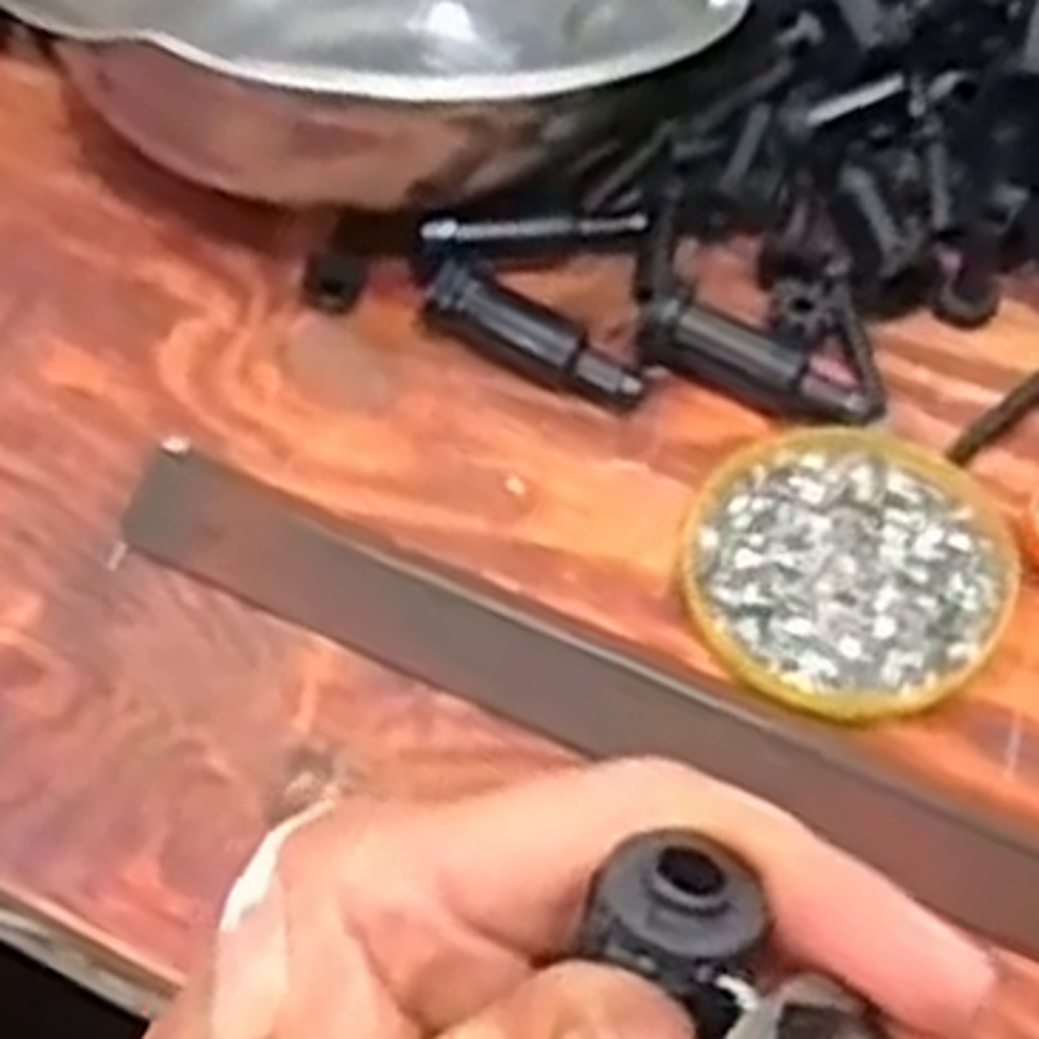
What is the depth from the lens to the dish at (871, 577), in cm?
54.5
